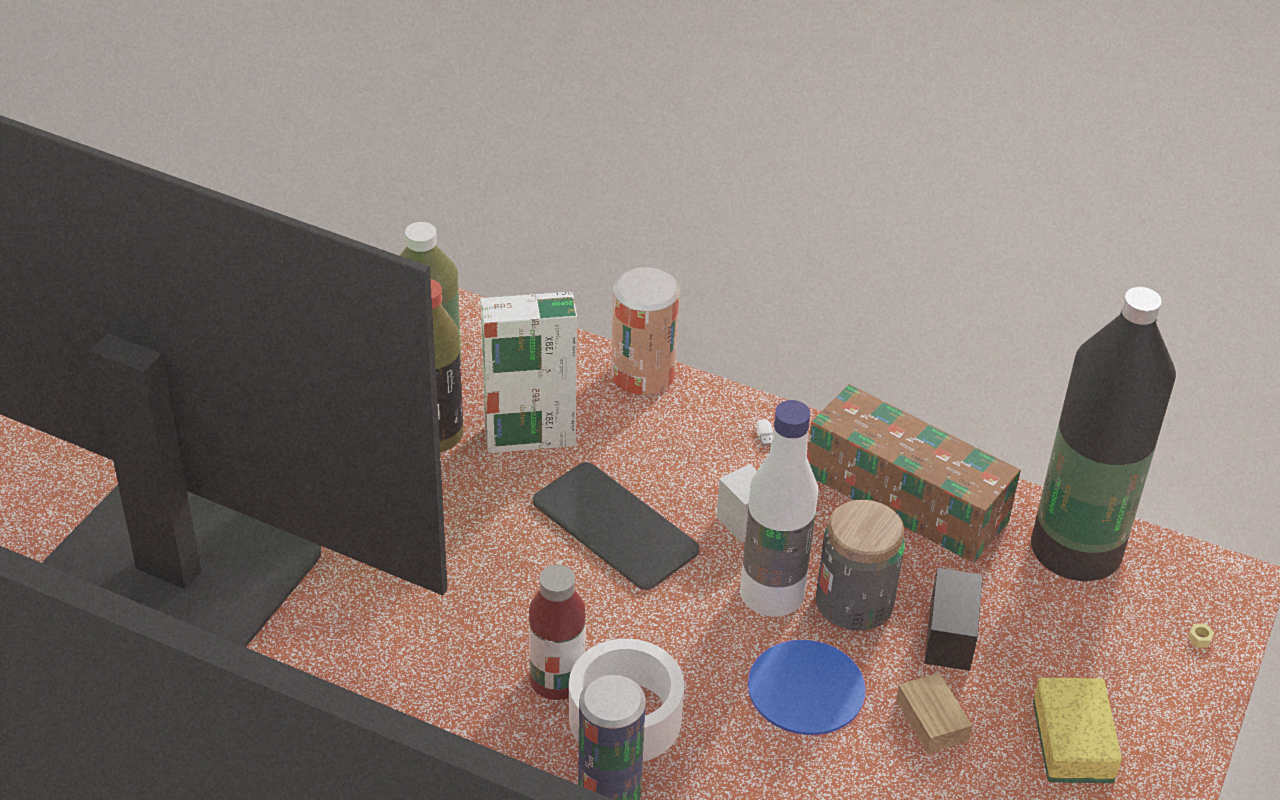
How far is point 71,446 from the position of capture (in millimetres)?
1959

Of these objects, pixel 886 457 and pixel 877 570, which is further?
pixel 886 457

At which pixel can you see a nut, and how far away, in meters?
(1202,631), 1.823 meters

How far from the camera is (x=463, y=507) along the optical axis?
191.5 cm

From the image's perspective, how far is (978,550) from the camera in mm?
1873

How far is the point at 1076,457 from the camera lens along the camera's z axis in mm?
1777

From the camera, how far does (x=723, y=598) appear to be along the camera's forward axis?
184.1 centimetres

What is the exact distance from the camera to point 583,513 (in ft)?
6.242

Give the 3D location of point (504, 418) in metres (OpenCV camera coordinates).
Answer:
(-0.132, 0.018, 1.939)

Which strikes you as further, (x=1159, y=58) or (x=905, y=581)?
(x=1159, y=58)

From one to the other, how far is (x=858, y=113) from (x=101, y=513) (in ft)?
6.320

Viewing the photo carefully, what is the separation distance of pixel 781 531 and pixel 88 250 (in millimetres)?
632

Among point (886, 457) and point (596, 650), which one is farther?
point (886, 457)

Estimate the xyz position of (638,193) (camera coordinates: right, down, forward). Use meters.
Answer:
(-0.002, -0.341, 3.294)

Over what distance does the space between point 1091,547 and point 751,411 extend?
0.377m

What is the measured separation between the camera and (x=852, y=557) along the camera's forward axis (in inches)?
68.93

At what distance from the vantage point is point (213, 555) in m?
1.847

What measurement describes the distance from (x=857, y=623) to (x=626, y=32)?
204.8cm

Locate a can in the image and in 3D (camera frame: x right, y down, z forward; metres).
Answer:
[644, 331], at (0.004, -0.068, 1.971)
